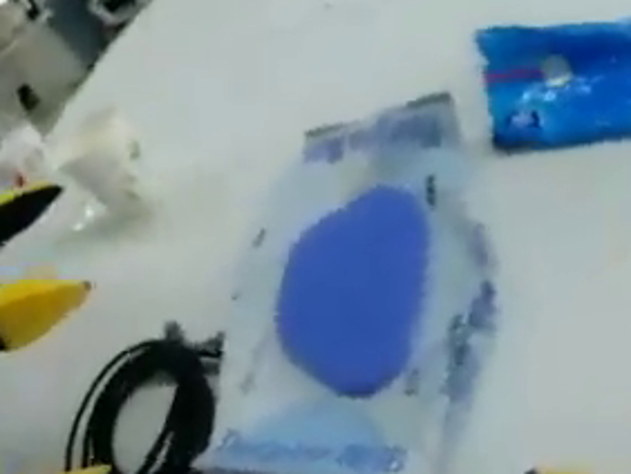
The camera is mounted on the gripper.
Pick the farther one: the pouch at (359, 302) or the cup at (104, 157).
Answer:
Between the pouch at (359, 302) and the cup at (104, 157), the greater distance from the camera belongs to the cup.
How far is the spot at (74, 240) from me, looking through this camera?
Answer:
The estimated depth of the spot at (74, 240) from the camera is 42.1cm.
Estimate how far from the lens the spot at (27, 233) is.
Answer:
The spot at (27, 233) is at a depth of 50.5cm.
Tell me the distance from the viewpoint to the spot at (262, 72).
Answer:
Along the camera's viewing axis, the spot at (262, 72) is 43.3cm out.
Tell me: the spot at (564, 452) or the spot at (596, 325), which is nearer the camera?
Answer:
The nearer to the camera, of the spot at (564, 452) and the spot at (596, 325), is the spot at (564, 452).
For the log: distance between the cup at (104, 157) and the pouch at (359, 302)?
Answer:
distance from the cup at (104, 157) to the pouch at (359, 302) is roughly 23.9cm
What's the z-distance of the spot at (600, 287) from the camera?
Answer:
As far as I can tell, the spot at (600, 287) is 17.7cm from the camera.
